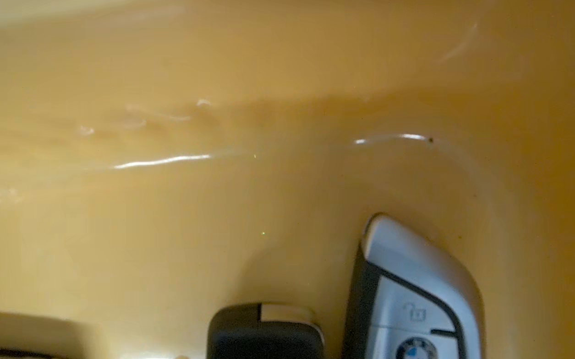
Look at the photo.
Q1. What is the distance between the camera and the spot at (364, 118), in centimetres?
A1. 9cm from the camera.

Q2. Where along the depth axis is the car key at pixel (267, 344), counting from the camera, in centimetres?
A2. Approximately 7cm.

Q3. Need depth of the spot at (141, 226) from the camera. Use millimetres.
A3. It's 98mm away.

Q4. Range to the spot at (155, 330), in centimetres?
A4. It's 10cm away.

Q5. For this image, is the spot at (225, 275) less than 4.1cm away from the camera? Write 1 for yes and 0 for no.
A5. 0

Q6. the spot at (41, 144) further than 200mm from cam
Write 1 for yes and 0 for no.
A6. 0

